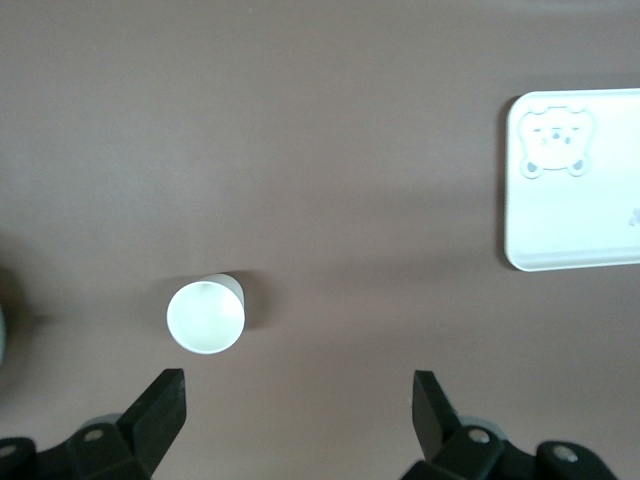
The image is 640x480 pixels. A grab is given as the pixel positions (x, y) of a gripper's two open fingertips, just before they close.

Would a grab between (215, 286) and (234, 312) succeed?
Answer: No

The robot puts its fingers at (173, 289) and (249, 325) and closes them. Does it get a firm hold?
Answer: Yes

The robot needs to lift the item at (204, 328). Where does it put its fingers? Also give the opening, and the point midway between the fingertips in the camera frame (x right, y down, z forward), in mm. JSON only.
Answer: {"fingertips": [[175, 286], [247, 328]], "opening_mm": 90, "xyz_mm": [-121, 69, 422]}

